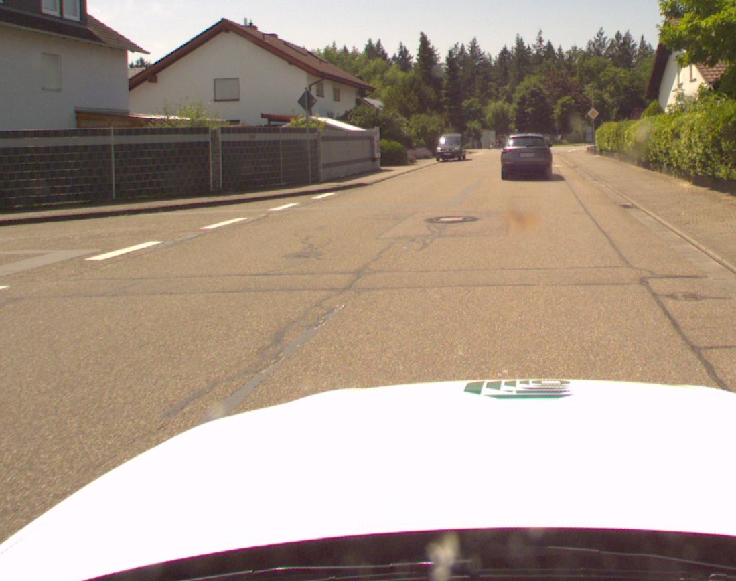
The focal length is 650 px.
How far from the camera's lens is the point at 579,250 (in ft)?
26.9

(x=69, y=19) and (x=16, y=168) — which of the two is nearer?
(x=16, y=168)

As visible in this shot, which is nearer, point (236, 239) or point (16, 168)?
point (236, 239)

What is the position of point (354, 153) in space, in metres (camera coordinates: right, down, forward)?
(-0.48, -5.79, 28.35)

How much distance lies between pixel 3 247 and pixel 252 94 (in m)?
28.7

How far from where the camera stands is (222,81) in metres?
37.8

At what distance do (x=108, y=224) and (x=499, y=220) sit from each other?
7.34 meters

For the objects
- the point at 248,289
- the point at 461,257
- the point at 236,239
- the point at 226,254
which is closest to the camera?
the point at 248,289

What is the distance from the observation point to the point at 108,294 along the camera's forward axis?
7246mm

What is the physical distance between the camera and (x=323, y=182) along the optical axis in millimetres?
22316

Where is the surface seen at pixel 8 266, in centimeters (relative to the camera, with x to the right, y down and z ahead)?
(-422, -42, 919)

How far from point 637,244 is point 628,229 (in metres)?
1.37

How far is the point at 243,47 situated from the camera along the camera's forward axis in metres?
37.1

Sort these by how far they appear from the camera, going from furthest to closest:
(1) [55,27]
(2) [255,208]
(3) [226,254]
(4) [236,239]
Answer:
1. (1) [55,27]
2. (2) [255,208]
3. (4) [236,239]
4. (3) [226,254]

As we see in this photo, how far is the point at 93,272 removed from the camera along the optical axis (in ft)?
27.6

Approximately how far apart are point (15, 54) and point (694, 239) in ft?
79.4

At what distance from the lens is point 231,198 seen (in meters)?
17.9

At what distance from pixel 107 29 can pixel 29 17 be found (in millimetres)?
5218

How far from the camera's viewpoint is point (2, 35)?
2374 cm

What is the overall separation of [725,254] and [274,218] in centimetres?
840

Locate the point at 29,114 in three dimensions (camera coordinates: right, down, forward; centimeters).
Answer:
(-1168, -638, 2537)

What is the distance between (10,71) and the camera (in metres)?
24.3

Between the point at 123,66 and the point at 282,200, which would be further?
the point at 123,66
